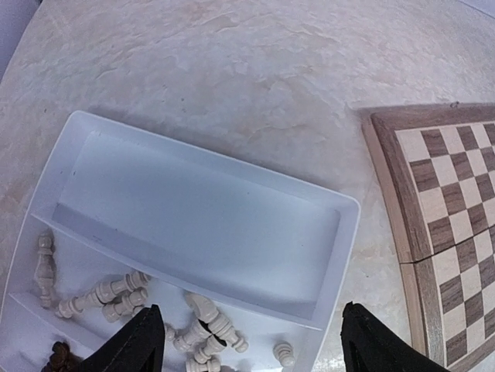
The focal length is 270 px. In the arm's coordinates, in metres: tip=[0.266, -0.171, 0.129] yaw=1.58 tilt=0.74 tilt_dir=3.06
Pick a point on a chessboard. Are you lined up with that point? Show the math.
Chessboard: pixel (431, 153)
Going straight down, the gripper lands at: (239, 291)
Gap right in the picture: about 0.192 m
Gap up in the picture: about 0.114 m
Picture right, in the arm's axes = (cos(yaw), sin(yaw)) = (cos(1.58), sin(1.58)) = (-0.009, 1.000)
Picture up, in the arm's axes = (-sin(yaw), cos(yaw)) = (-1.000, -0.009)
Move = gap right * picture right + gap up * picture up = 0.192 * (-0.009, 1.000) + 0.114 * (-1.000, -0.009) = (-0.116, 0.191) m
New position = tip + move = (0.266, -0.171) + (-0.116, 0.191) = (0.150, 0.020) m
Length of the move = sqrt((-0.116)^2 + 0.191^2) = 0.223 m
Lined up (within 0.02 m)? 0.223 >= 0.02, so no
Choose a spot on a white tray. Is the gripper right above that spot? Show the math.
White tray: pixel (241, 234)
Going straight down, the gripper lands at: (239, 291)
Gap right in the picture: about 0.003 m
Gap up in the picture: about 0.047 m
Picture right, in the arm's axes = (cos(yaw), sin(yaw)) = (cos(1.58), sin(1.58)) = (-0.009, 1.000)
Picture up, in the arm's axes = (-sin(yaw), cos(yaw)) = (-1.000, -0.009)
Move = gap right * picture right + gap up * picture up = 0.003 * (-0.009, 1.000) + 0.047 * (-1.000, -0.009) = (-0.047, 0.003) m
New position = tip + move = (0.266, -0.171) + (-0.047, 0.003) = (0.219, -0.168) m
Length of the move = sqrt((-0.047)^2 + 0.003^2) = 0.047 m
Lined up (within 0.02 m)? 0.047 >= 0.02, so no
